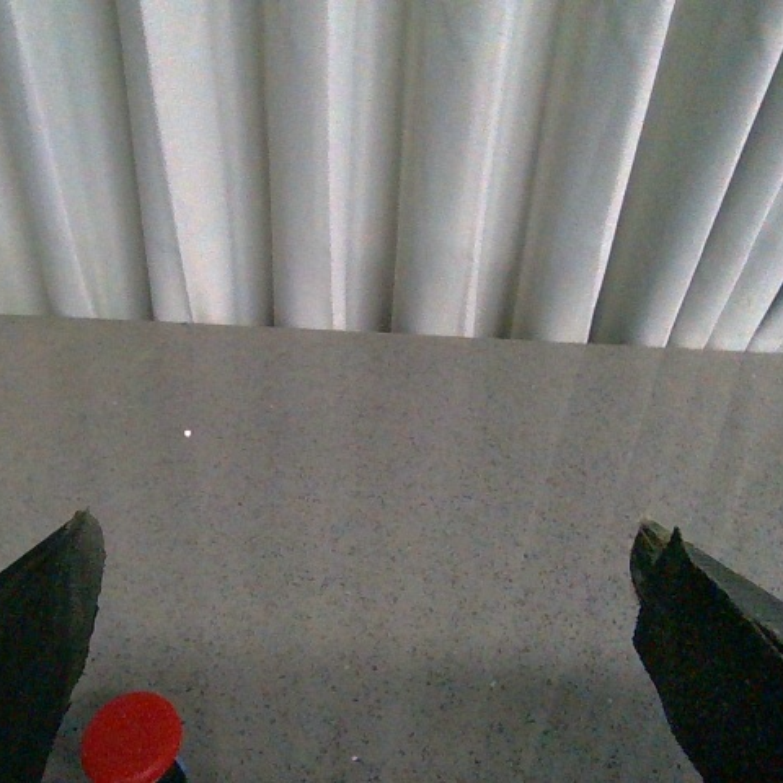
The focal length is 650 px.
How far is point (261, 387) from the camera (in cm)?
62.7
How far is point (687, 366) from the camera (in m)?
0.661
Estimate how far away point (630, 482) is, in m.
0.496
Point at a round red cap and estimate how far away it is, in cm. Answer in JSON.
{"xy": [132, 739], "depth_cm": 24.7}
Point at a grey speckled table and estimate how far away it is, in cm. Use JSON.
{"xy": [353, 442], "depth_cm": 54.1}
